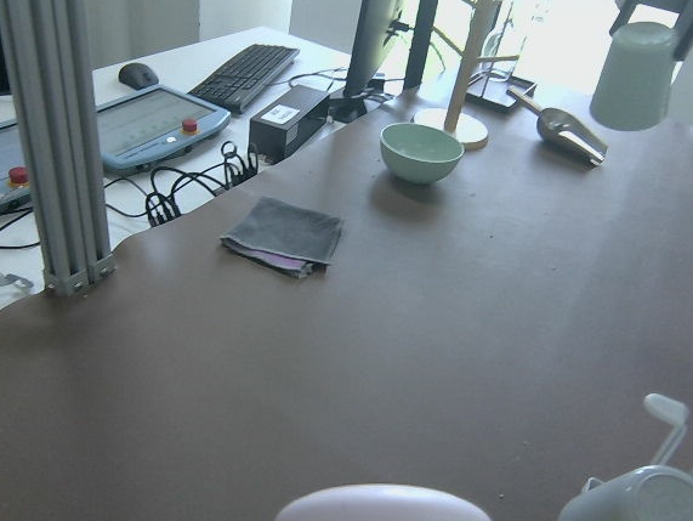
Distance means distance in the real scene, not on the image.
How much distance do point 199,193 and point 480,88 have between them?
0.685m

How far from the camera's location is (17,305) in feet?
1.859

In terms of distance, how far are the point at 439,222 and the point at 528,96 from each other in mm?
635

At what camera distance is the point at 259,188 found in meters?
0.810

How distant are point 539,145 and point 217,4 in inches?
67.86

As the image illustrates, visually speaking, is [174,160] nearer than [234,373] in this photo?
No

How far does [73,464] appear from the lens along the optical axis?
44.4cm

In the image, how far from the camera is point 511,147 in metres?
1.055

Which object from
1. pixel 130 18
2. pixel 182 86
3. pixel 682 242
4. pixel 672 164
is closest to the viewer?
pixel 682 242

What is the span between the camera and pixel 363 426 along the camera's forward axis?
0.512 meters

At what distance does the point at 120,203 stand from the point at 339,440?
0.592 meters

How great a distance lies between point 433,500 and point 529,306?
1.903 ft

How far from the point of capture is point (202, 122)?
3.622 feet

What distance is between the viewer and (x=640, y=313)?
2.302 ft

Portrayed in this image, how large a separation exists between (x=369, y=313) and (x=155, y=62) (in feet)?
3.529

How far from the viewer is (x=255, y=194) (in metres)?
0.795

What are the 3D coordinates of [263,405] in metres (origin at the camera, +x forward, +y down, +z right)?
(0.516, 0.132, -0.075)

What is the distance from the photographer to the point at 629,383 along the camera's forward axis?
60.3 cm

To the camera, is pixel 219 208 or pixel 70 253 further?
pixel 219 208

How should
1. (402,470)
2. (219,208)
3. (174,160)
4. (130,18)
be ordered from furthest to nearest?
(130,18) > (174,160) > (219,208) > (402,470)

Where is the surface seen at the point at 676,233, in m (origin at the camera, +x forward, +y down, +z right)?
(0.877, -0.041, 0.511)

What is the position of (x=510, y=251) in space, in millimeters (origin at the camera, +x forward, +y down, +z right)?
(774, -12, 224)

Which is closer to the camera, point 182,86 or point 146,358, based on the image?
point 146,358
